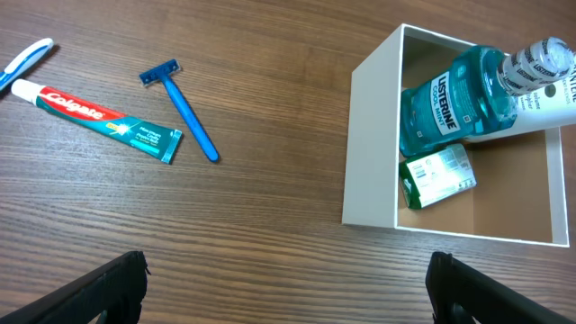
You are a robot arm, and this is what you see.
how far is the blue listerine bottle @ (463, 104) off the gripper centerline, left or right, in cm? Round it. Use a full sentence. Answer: The lateral offset of the blue listerine bottle @ (463, 104) from the gripper fingertips is 15 cm right.
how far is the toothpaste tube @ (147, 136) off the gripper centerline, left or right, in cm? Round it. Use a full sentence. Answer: The lateral offset of the toothpaste tube @ (147, 136) from the gripper fingertips is 14 cm left.
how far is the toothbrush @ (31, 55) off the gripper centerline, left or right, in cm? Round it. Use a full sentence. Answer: The lateral offset of the toothbrush @ (31, 55) from the gripper fingertips is 24 cm left.
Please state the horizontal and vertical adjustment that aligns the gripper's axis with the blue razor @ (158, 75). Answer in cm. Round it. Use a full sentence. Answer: To line the gripper up with the blue razor @ (158, 75) in its own frame, it should move 13 cm left and 2 cm up.
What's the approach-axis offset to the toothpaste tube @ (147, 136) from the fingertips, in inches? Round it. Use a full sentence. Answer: Along where the gripper points, the separation between its tips and the toothpaste tube @ (147, 136) is 8 in.
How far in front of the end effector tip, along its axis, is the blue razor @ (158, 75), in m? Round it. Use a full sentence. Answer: Depth-wise, along the approach, the blue razor @ (158, 75) lies in front of the fingers by 0.23 m.
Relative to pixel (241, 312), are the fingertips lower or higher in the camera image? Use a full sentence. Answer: The fingertips are higher in the camera image.
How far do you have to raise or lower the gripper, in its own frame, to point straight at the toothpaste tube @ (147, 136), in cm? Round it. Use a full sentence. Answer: The TCP, moving up or down in the gripper's frame to center on the toothpaste tube @ (147, 136), needs to go 3 cm down.
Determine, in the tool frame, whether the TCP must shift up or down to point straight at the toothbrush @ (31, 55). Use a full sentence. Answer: For pointing at the toothbrush @ (31, 55), the required vertical shift in the tool frame is up.
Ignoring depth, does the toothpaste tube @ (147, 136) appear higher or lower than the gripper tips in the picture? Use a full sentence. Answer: The toothpaste tube @ (147, 136) is higher in the picture.
